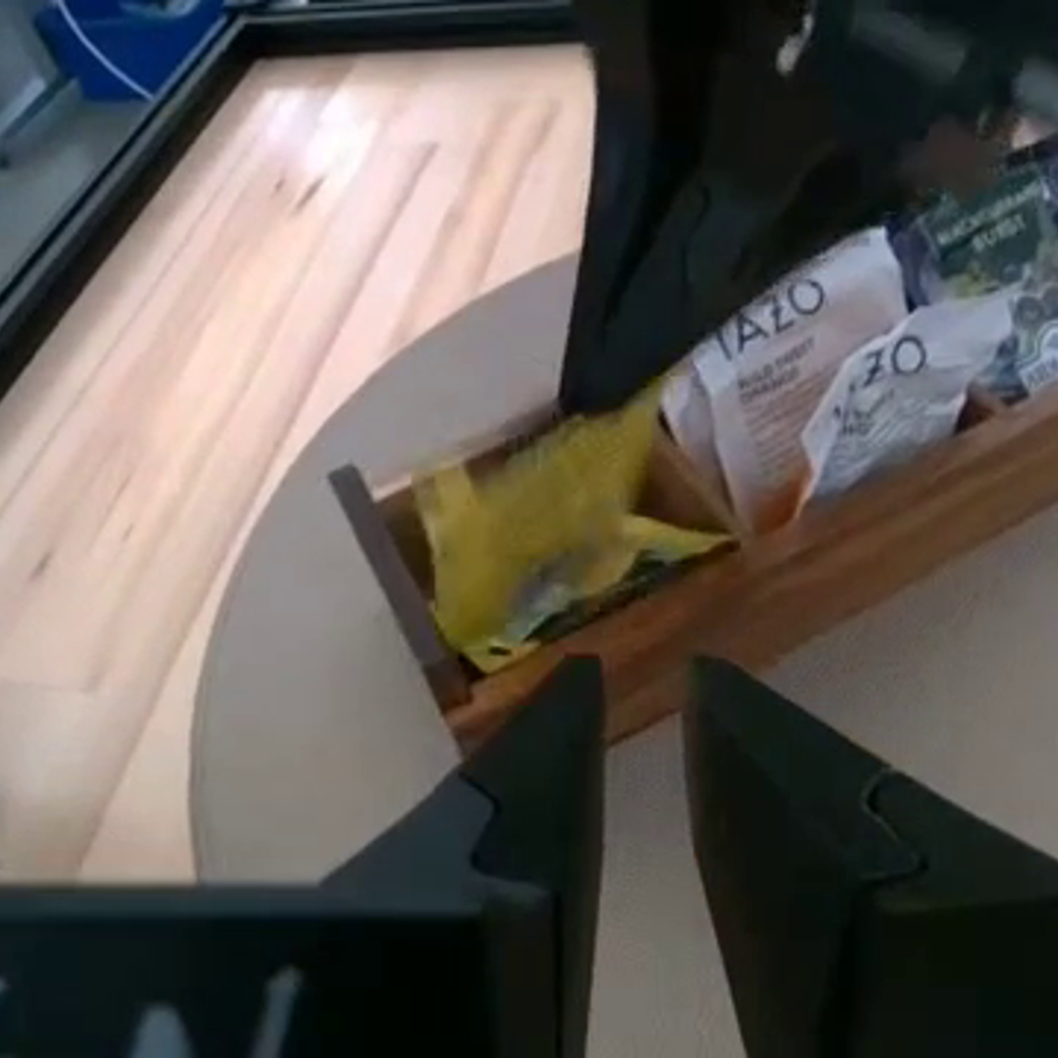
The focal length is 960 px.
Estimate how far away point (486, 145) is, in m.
0.45
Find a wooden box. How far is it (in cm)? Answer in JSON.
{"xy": [803, 574], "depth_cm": 23.7}
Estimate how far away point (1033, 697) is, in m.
0.25
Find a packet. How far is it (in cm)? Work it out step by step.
Pixel: (889, 409)
Endpoints: (805, 458), (1008, 322)
Size in the image = √((1008 - 805)² + (458 - 322)²) = 244 px
Real size ≈ 5.9 cm
Depth = focal length · real size / size in the image = 960 · 5.9 / 244 = 23.2 cm
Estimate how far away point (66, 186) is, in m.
2.20
